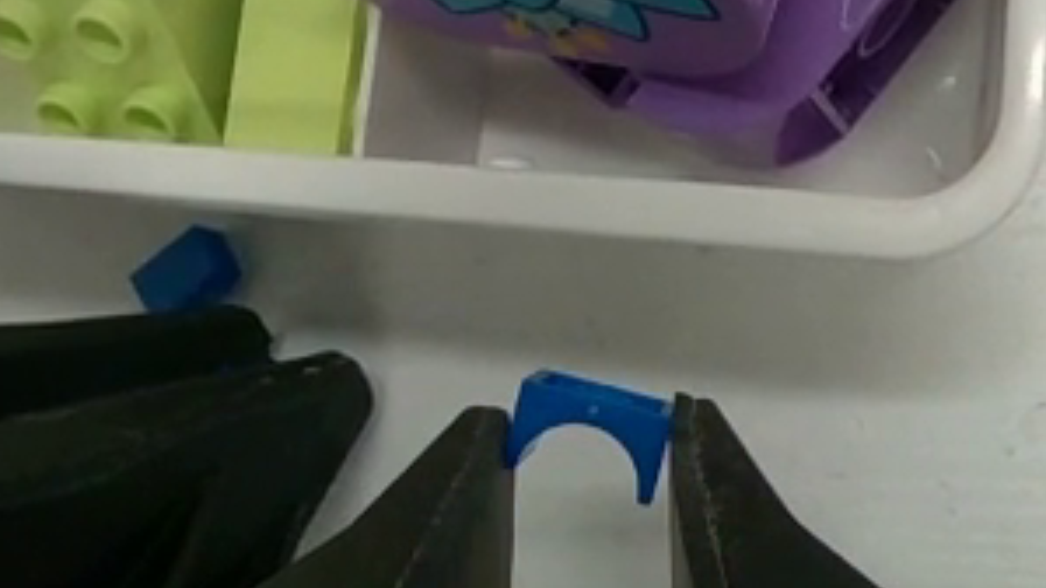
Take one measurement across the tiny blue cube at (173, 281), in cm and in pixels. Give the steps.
Real span ≈ 1.9 cm
Edge pixels: (139, 299), (233, 252)
Span in the image = √((233 - 139)² + (299 - 252)²) = 105 px
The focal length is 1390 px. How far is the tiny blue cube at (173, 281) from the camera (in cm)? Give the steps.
Distance = focal length × real span / span in the image = 1390 × 1.9 / 105 = 25.2 cm
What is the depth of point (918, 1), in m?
0.190
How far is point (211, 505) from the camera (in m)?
0.191
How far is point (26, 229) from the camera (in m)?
0.256
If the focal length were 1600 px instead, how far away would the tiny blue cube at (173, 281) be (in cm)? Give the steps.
Distance = focal length × real span / span in the image = 1600 × 1.9 / 105 = 29.0 cm
